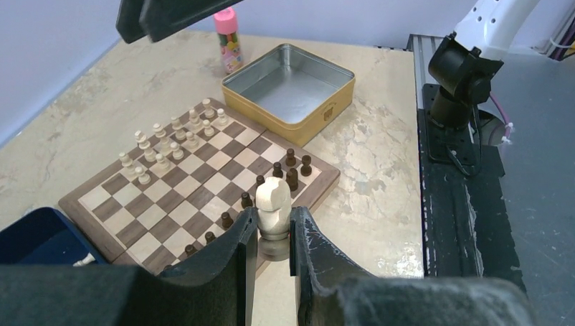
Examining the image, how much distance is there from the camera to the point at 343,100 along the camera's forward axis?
1.825 ft

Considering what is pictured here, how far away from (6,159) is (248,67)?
43.9 centimetres

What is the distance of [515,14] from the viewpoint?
14.73 inches

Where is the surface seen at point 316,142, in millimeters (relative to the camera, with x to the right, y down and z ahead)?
(50, -35, 526)

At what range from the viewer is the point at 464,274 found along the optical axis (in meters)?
0.370

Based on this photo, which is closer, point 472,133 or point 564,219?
point 564,219

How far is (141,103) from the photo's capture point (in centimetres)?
61.0

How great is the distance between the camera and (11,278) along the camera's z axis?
34mm

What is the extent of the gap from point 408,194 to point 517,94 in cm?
34.7

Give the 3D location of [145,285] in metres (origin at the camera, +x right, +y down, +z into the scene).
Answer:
(-0.015, 0.013, 0.033)

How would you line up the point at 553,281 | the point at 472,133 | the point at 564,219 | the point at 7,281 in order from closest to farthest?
the point at 7,281, the point at 553,281, the point at 564,219, the point at 472,133

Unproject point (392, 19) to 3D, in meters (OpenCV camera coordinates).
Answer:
(0.246, -0.334, 0.709)

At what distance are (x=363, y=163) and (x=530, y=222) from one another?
242 millimetres

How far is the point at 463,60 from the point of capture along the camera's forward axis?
1.373 feet

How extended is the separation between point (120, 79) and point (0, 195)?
0.304 m

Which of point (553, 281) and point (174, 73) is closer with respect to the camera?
point (553, 281)

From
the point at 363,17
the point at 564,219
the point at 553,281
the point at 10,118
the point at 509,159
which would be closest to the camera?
the point at 553,281

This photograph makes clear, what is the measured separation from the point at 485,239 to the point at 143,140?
0.488 m

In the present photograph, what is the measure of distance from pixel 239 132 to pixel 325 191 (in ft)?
0.581

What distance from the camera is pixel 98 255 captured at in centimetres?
35.0

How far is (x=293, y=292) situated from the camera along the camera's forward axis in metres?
0.032

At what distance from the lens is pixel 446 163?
1.570ft
